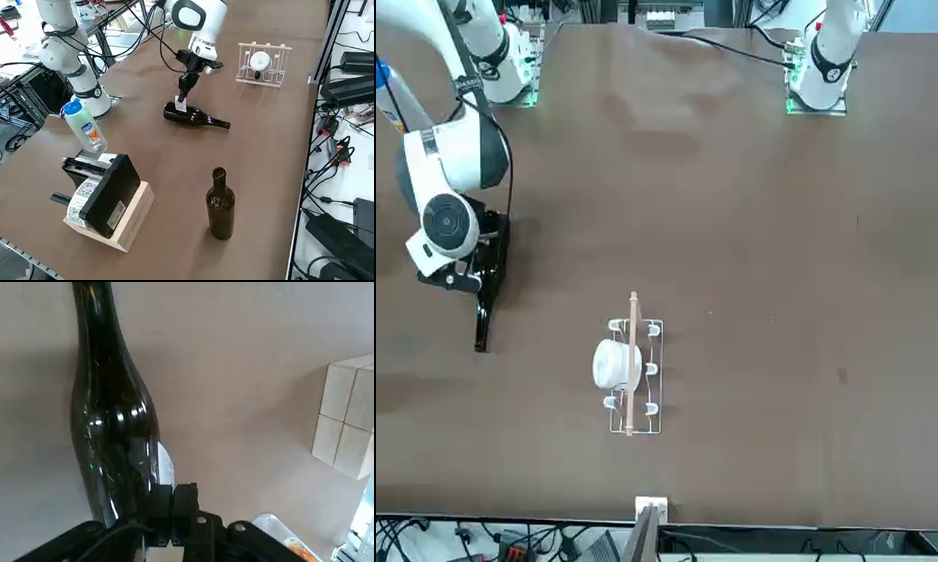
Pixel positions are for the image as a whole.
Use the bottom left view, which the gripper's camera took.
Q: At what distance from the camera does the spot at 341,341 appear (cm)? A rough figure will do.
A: ~40 cm
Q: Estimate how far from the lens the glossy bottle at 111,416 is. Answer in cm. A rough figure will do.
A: ~20 cm
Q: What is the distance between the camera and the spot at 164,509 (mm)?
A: ~108 mm
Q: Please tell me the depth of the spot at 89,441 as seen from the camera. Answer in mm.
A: ~205 mm
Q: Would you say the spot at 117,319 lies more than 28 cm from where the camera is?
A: no
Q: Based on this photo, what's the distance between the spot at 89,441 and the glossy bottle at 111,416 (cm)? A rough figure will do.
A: ~3 cm
